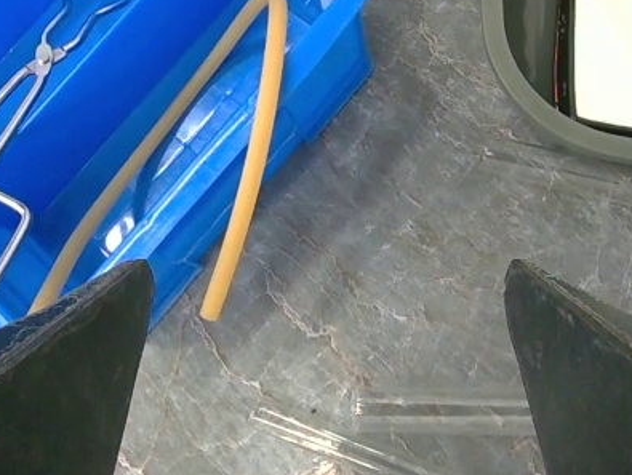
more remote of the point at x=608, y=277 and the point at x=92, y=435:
the point at x=608, y=277
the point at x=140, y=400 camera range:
31.3 cm
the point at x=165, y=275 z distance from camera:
27.4 cm
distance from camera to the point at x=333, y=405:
29.8 cm
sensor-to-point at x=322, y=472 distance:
29.5 cm
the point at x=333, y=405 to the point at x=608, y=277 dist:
14.1 cm
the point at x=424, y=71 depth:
31.3 cm
